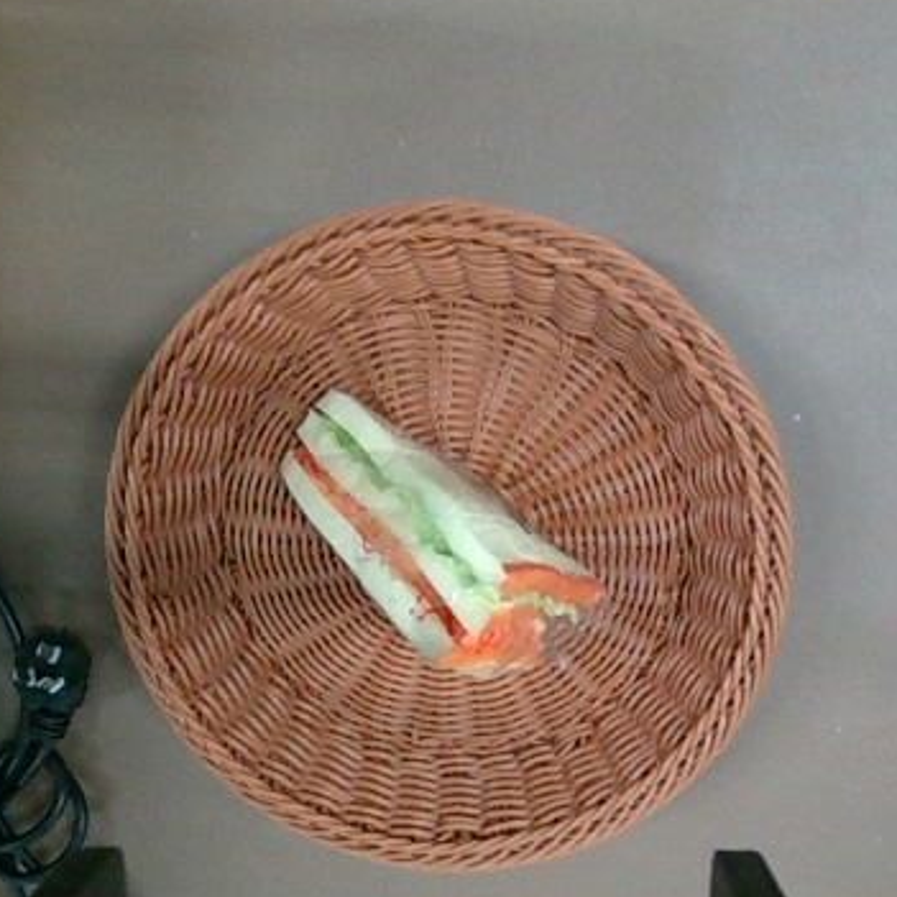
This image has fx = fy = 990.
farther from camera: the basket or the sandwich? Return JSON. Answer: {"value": "basket"}
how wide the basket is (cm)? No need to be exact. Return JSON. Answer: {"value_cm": 29}
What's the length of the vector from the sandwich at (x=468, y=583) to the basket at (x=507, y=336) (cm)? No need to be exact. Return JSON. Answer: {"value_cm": 14}
